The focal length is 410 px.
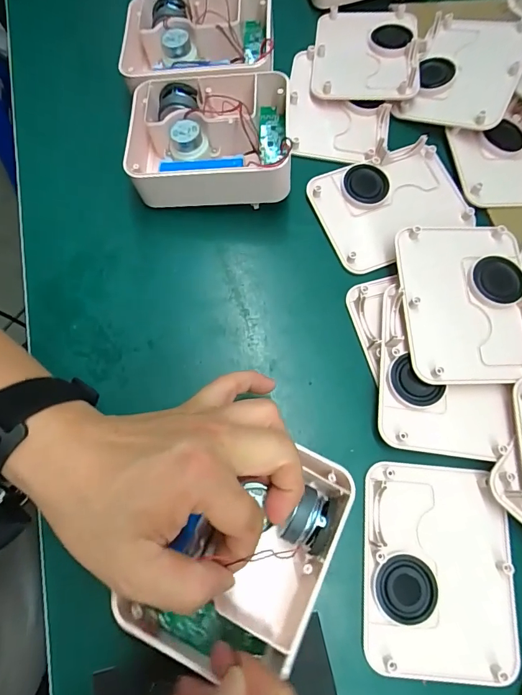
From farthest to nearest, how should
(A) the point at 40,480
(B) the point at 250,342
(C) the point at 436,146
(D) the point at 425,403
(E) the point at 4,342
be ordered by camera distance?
(C) the point at 436,146 → (B) the point at 250,342 → (D) the point at 425,403 → (E) the point at 4,342 → (A) the point at 40,480

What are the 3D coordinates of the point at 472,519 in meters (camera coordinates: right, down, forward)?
(0.146, 0.119, 0.284)

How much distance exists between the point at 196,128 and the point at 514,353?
294mm

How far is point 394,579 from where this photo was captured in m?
0.265

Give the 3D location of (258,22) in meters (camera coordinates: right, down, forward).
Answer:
(-0.002, -0.298, 0.375)

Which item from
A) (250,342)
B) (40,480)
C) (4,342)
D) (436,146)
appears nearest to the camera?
(40,480)

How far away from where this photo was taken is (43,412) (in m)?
0.207

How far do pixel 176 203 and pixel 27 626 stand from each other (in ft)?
1.033

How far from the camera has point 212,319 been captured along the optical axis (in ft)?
1.062

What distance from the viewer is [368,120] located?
382mm

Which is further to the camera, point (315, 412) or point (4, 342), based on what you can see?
point (315, 412)

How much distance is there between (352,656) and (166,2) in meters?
0.530

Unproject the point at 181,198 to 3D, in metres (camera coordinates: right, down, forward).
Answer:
(-0.064, -0.120, 0.331)

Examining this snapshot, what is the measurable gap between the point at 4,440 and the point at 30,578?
0.129 metres

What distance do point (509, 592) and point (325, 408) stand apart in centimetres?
16.6

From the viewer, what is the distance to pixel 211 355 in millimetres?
316

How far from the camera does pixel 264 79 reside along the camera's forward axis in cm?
33.2

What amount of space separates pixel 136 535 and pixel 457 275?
0.926 ft

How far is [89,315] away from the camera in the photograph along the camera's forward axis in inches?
12.54

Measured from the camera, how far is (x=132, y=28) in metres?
0.353

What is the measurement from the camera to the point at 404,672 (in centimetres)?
25.2

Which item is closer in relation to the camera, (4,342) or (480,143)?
(4,342)

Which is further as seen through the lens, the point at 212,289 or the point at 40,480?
the point at 212,289
